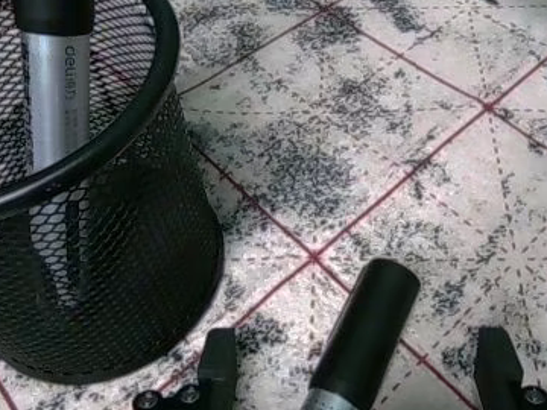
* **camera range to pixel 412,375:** 18.3 cm
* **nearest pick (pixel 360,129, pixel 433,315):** pixel 433,315
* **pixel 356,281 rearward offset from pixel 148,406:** 5.1 cm
